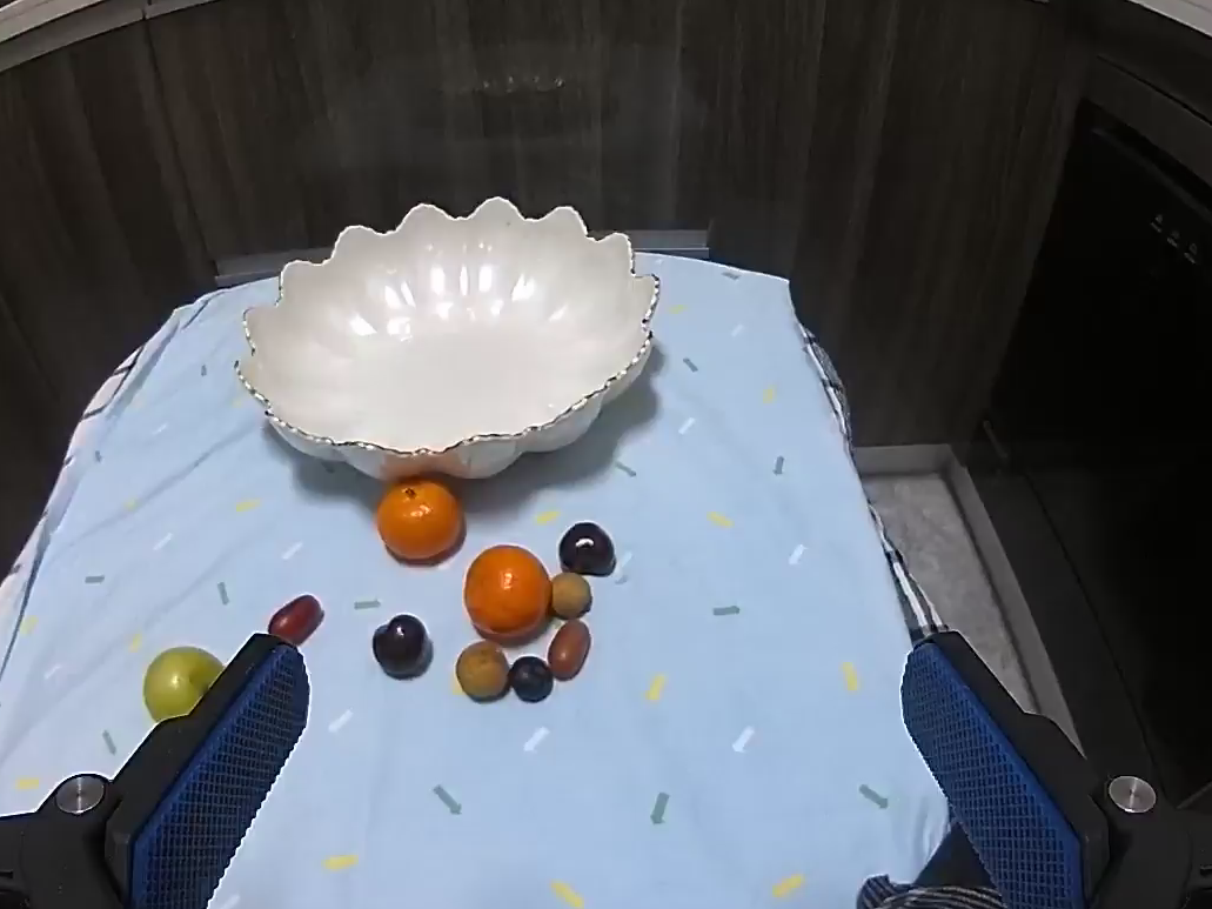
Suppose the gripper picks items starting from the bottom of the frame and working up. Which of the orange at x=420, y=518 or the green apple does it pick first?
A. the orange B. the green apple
B.
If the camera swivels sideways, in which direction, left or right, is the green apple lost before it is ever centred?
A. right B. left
A.
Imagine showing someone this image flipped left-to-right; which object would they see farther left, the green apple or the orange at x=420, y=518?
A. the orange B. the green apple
A.
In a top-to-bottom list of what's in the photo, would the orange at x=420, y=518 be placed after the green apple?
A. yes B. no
B.
